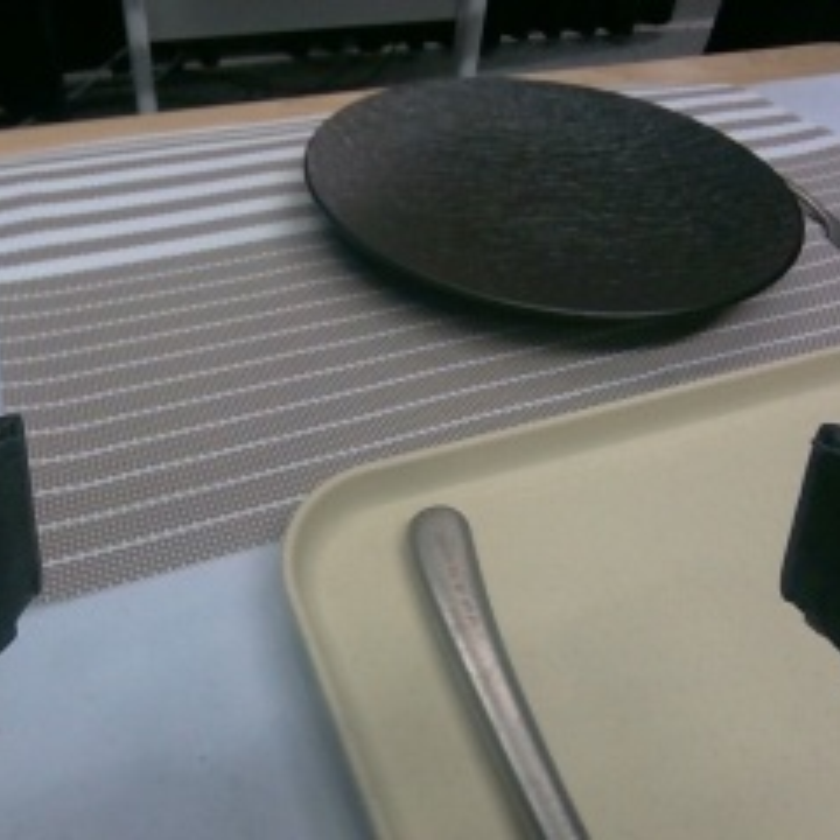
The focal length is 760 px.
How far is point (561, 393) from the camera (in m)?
0.260
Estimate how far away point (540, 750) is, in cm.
16.6
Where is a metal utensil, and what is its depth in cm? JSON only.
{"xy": [446, 554], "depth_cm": 20.0}
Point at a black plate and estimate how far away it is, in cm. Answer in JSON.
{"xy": [547, 197], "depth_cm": 34.3}
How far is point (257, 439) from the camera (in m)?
0.239
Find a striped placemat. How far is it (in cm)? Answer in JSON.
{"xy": [222, 369], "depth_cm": 26.2}
